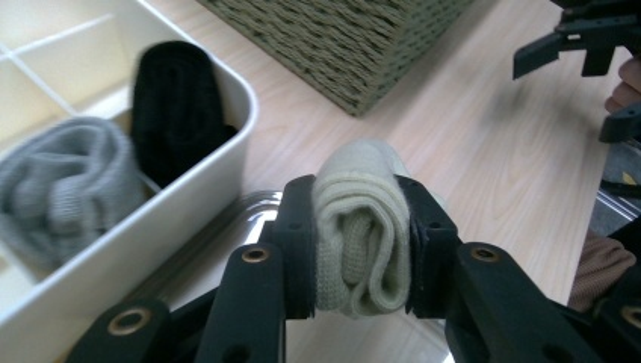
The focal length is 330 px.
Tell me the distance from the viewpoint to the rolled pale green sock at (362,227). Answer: 7.9 cm
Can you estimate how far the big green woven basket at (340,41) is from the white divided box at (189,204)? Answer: 15.0 cm
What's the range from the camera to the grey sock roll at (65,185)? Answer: 12.4 cm
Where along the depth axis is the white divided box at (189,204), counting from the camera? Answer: 15.0 cm
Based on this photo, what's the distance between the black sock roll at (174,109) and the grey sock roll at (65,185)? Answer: 5.1 cm
